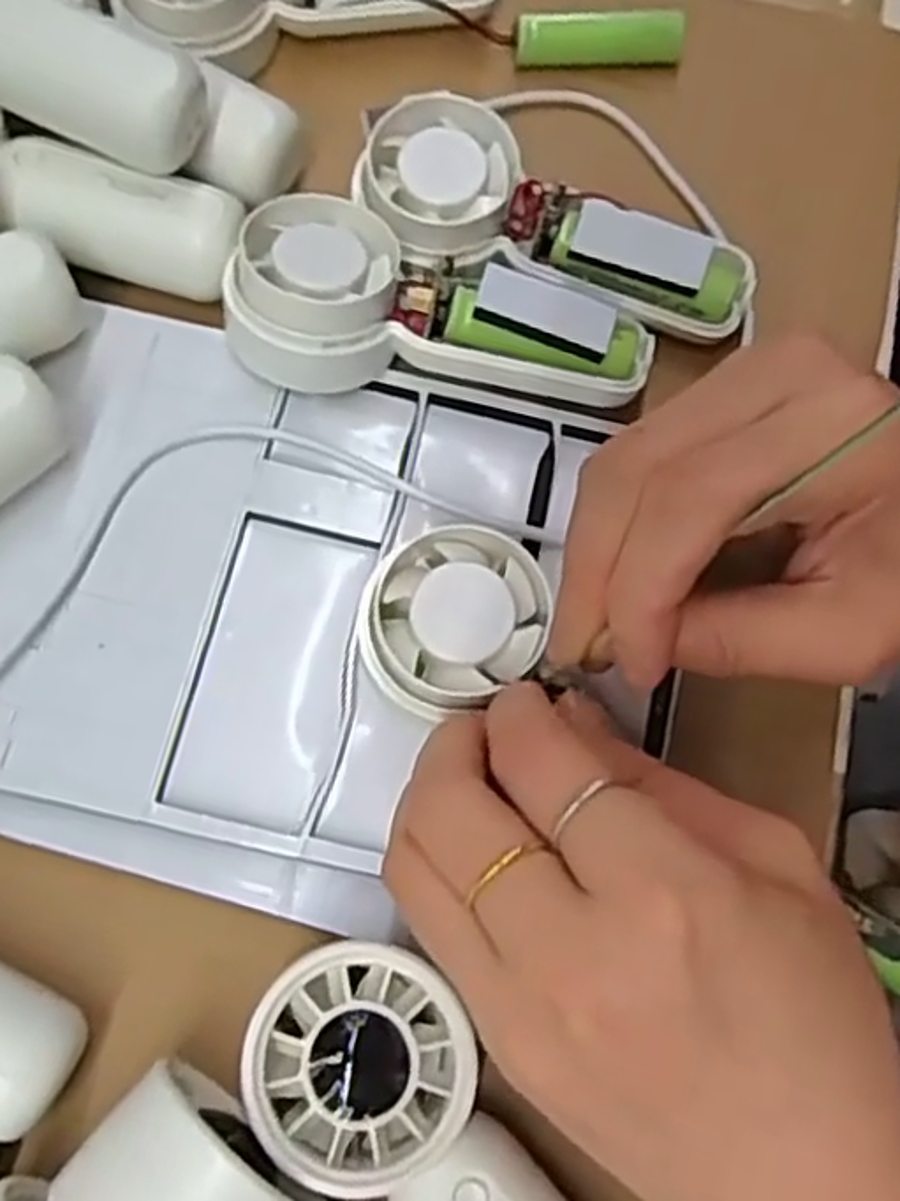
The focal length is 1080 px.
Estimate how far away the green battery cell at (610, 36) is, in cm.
32.5
